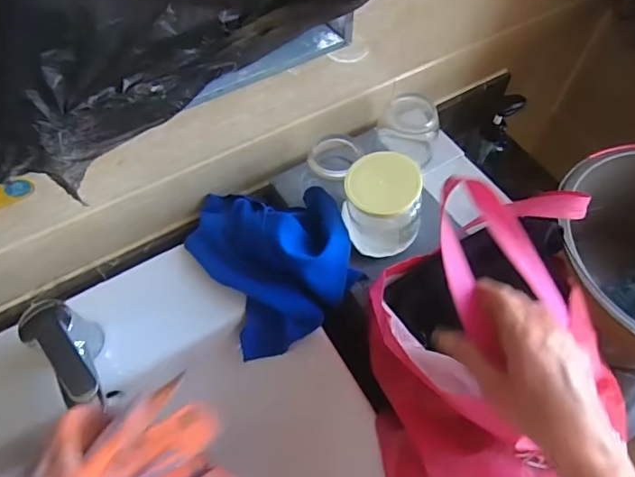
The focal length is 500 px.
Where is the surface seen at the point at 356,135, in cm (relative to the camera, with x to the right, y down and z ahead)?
(5.5, -14.4, 70.4)

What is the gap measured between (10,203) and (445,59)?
1.815ft

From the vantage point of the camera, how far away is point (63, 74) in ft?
1.30

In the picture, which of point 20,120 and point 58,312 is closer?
point 20,120

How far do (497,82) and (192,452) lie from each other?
2.230 ft

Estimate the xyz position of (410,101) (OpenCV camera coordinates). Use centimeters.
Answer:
(11.9, -17.4, 63.5)

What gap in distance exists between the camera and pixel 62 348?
1.430 feet

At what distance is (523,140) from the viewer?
3.461 feet

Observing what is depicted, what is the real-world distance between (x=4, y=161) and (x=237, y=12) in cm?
23.2

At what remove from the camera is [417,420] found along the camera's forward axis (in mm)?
457

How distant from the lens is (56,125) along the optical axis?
1.384 feet

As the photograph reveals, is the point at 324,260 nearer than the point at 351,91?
Yes

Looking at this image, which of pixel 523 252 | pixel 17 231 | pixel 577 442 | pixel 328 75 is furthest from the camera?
pixel 328 75

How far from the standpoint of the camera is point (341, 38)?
0.52 metres

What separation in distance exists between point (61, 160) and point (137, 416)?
0.732 feet

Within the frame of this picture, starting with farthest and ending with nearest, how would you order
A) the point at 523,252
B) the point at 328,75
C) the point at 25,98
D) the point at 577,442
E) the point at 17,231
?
the point at 328,75 > the point at 17,231 > the point at 523,252 > the point at 25,98 > the point at 577,442

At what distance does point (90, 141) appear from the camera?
0.45 metres

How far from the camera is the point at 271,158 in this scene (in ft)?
2.17

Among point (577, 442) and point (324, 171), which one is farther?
point (324, 171)

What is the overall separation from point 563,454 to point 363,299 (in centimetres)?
27.5

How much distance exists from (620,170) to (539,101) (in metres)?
0.29

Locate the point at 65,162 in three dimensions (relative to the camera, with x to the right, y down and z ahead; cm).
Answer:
(-21.8, -6.6, 43.9)

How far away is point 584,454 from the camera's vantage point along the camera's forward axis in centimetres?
32.7
